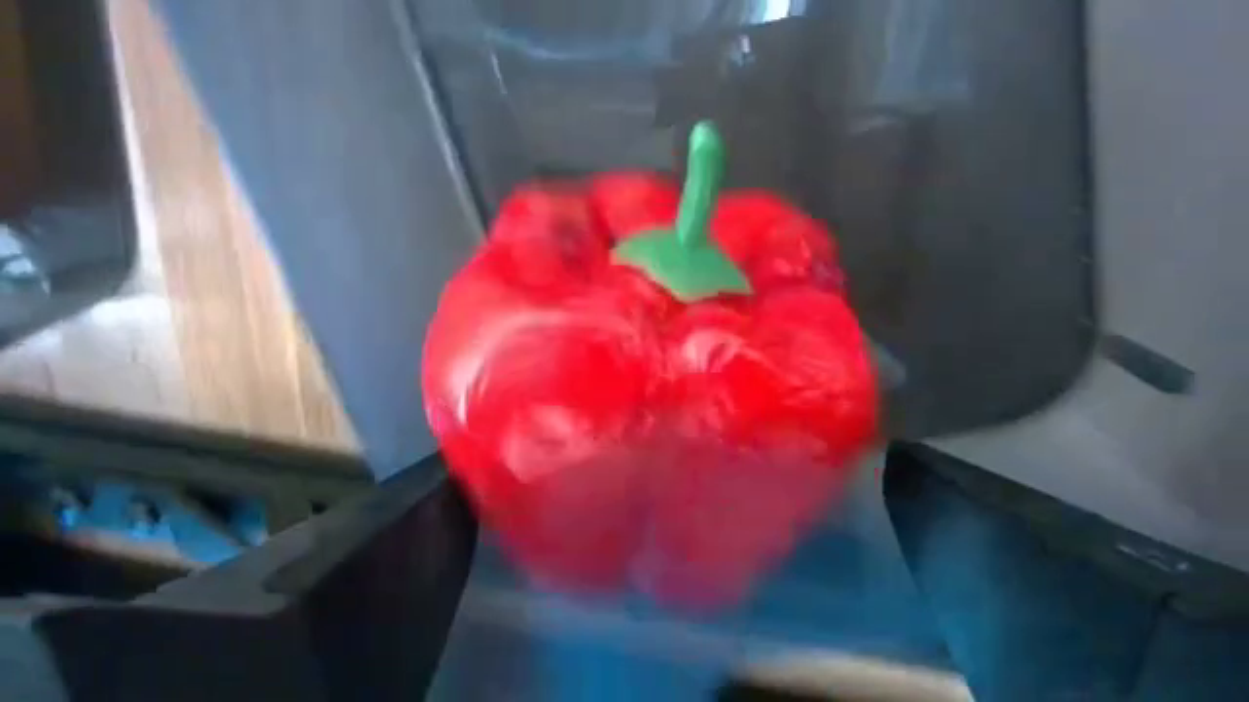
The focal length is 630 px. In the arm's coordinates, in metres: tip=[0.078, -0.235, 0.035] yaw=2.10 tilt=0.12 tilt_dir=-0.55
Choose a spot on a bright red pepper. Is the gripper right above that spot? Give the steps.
Bright red pepper: pixel (652, 398)
Going straight down, the gripper lands at: (688, 467)
Gap right in the image ≈ -0.006 m
Gap up in the image ≈ 0.024 m
Image right, in the arm's axes = (cos(yaw), sin(yaw)) = (cos(2.10), sin(2.10)) = (-0.505, 0.863)
Image up, in the arm's axes = (-sin(yaw), cos(yaw)) = (-0.863, -0.505)
Move = gap right * image right + gap up * image up = -0.006 * (-0.505, 0.863) + 0.024 * (-0.863, -0.505) = (-0.018, -0.017) m
New position = tip + move = (0.078, -0.235) + (-0.018, -0.017) = (0.060, -0.252) m
Length of the move = sqrt((-0.018)^2 + (-0.017)^2) = 0.025 m
Lined up (within 0.02 m)? 0.025 >= 0.02, so no
